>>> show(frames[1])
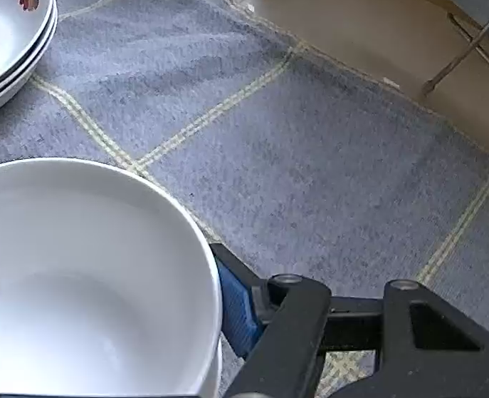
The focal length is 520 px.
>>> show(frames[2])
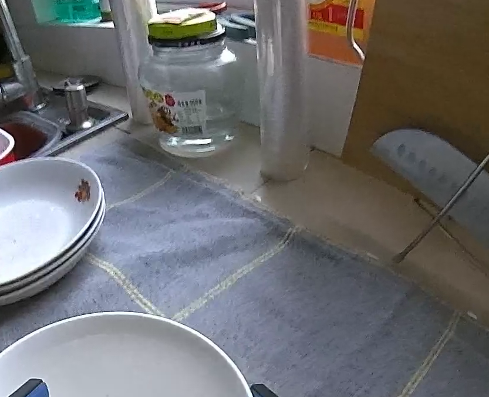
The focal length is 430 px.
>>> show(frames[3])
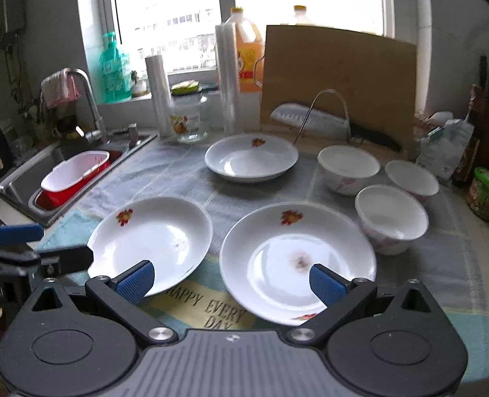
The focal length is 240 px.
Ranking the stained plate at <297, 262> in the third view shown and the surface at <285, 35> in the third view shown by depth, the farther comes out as the surface at <285, 35> in the third view shown.
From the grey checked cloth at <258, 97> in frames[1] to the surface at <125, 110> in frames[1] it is 8.3 cm.
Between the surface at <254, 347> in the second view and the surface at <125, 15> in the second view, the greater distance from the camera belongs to the surface at <125, 15> in the second view.
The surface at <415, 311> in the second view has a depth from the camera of 30.2 cm.
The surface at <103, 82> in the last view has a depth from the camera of 74.0 cm.
